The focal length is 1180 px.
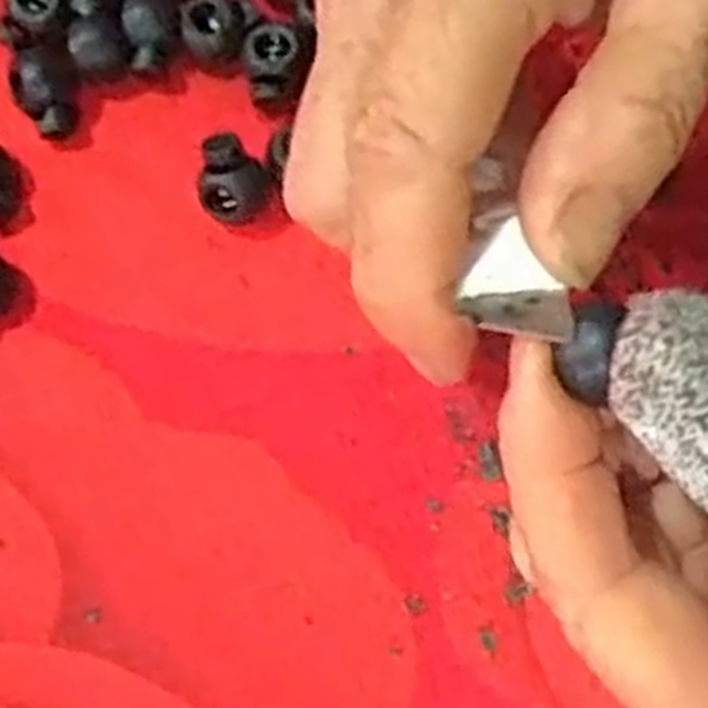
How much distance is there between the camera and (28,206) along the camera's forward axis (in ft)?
0.89

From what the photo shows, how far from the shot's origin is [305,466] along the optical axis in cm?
25.5

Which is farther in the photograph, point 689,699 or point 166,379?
point 166,379

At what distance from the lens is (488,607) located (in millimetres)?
245

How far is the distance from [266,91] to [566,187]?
4.19 inches

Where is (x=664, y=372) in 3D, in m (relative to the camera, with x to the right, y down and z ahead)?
(0.046, 0.003, 0.171)

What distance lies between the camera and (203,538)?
9.93 inches

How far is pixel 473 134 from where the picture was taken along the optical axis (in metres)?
0.18

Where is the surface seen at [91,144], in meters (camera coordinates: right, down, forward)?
(-0.060, -0.047, 0.277)

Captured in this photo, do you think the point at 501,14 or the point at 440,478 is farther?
the point at 440,478

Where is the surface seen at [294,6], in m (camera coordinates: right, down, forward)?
(-0.013, -0.078, 0.273)

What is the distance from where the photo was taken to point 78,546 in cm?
25.2

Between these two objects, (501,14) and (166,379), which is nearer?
(501,14)

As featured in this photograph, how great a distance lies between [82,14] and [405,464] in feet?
0.41

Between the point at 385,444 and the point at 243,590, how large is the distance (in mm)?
43

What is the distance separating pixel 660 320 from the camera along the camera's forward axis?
0.17 metres

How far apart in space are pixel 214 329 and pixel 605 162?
11.0cm

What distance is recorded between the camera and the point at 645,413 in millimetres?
174

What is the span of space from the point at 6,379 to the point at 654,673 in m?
0.15

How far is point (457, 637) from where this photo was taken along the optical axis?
9.59 inches

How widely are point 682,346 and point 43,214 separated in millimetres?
158
